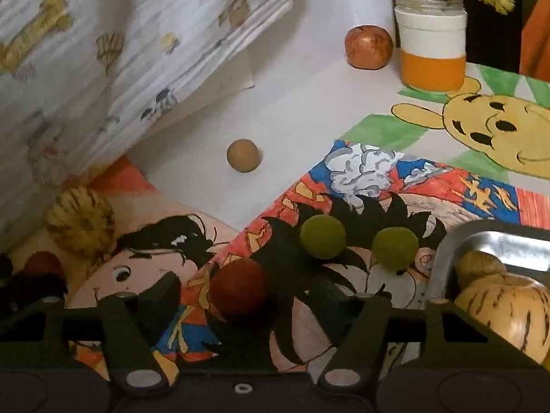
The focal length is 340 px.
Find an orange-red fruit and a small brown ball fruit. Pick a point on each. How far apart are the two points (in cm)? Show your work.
Orange-red fruit: pixel (369, 47), depth: about 37.3 cm
Small brown ball fruit: pixel (244, 155), depth: about 27.0 cm
Gap across the image: about 21.9 cm
Depth gap = 37.3 - 27.0 = 10.3 cm
Distance = sqrt(gap across the image^2 + depth gap^2) = sqrt(21.9^2 + 10.3^2) = 24.2 cm
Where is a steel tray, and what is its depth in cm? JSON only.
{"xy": [512, 245], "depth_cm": 14.7}
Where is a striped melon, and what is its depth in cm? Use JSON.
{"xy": [509, 313], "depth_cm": 8.6}
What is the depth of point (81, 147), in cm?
23.8
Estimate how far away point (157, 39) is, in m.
0.253
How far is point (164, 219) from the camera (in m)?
0.252
